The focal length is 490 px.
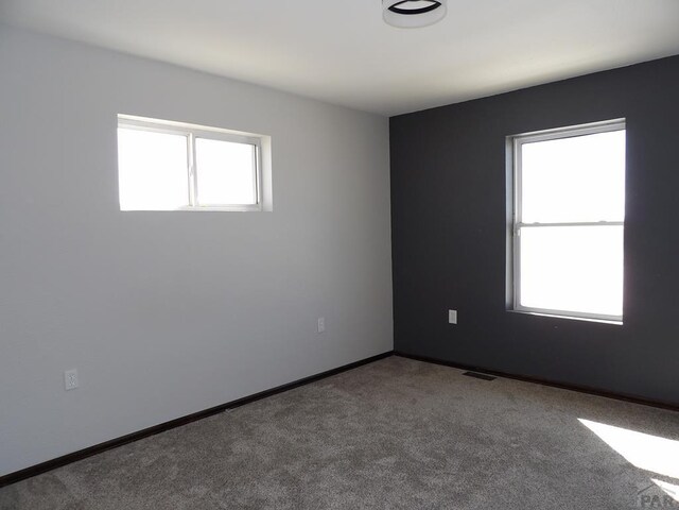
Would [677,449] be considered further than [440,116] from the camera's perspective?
No

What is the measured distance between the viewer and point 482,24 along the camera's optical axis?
262 cm

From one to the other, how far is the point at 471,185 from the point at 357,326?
1624 mm

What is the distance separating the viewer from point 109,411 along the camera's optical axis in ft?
9.55

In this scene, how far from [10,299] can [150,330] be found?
80 centimetres

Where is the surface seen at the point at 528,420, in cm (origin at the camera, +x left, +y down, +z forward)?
(-122, 107, 318)

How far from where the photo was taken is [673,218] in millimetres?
3250

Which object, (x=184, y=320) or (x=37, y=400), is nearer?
(x=37, y=400)

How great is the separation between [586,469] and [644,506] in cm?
36

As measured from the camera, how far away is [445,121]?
14.4 feet

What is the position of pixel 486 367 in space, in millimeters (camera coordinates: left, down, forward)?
(-1268, 966, 4254)

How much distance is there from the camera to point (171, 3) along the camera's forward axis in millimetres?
2297

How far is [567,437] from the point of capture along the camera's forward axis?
9.57 ft

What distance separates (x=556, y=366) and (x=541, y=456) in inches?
52.1

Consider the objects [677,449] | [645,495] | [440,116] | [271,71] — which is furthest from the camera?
[440,116]

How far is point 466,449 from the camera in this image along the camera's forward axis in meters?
2.79

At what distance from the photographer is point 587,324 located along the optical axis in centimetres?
367

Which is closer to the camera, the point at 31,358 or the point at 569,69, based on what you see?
the point at 31,358

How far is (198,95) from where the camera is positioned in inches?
130

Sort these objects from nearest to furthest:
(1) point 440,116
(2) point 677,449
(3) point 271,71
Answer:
(2) point 677,449 < (3) point 271,71 < (1) point 440,116

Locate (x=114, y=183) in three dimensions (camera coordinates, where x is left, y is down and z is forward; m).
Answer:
(1.33, -0.42, 2.90)

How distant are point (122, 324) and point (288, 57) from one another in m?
1.92

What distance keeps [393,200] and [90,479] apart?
3.39 m
